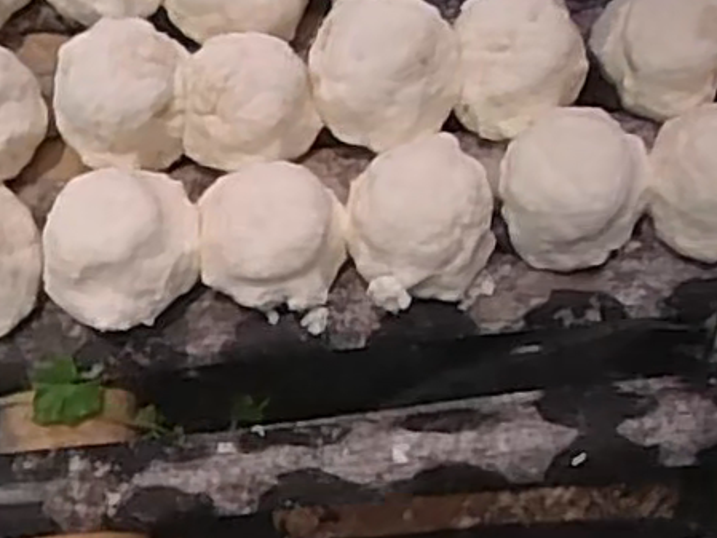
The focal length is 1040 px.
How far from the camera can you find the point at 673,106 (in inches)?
19.66

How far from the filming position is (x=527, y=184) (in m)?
0.47

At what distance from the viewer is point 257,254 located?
46.7cm

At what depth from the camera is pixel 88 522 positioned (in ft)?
1.61

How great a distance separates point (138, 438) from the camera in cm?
52.1

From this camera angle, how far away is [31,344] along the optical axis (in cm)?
51.7

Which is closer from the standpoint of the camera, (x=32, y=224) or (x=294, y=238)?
(x=294, y=238)

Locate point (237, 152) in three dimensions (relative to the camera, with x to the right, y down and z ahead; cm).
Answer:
(-5.8, -5.6, 49.9)

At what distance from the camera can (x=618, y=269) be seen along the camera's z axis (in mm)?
498

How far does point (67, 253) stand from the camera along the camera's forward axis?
0.47 m

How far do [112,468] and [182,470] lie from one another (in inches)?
1.31

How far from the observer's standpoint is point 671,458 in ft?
1.57

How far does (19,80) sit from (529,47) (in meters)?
0.25

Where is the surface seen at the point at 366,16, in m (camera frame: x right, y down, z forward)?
(0.004, -0.119, 0.493)

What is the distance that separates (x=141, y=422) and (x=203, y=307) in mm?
68

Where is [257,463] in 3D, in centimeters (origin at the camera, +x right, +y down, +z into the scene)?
(-4.7, 9.1, 49.0)

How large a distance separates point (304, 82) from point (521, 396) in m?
0.18

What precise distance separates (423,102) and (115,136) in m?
0.15

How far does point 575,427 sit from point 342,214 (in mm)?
150
